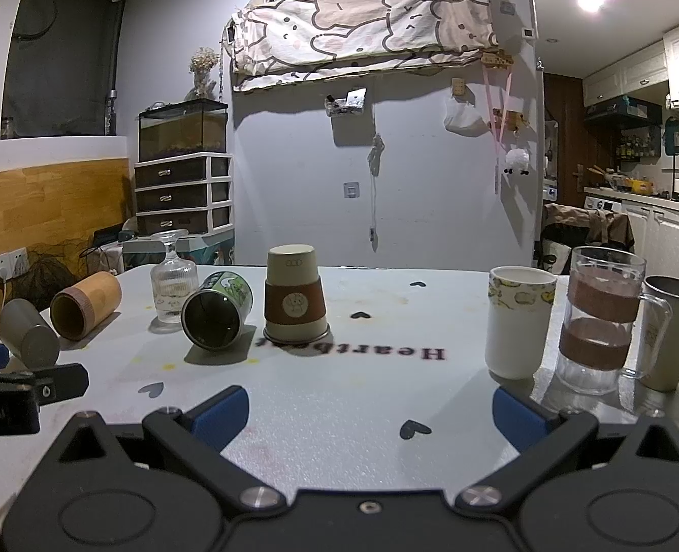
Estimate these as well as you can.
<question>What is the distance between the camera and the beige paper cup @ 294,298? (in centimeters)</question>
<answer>41.9</answer>
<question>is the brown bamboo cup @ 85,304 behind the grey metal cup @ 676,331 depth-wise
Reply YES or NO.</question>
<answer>YES.</answer>
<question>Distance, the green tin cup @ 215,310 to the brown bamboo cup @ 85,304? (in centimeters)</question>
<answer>20.8</answer>
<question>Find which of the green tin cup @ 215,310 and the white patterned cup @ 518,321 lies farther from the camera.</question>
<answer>green tin cup</answer>
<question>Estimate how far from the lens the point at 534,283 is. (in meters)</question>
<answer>0.286</answer>
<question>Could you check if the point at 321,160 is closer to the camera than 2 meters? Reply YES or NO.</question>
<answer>YES.</answer>
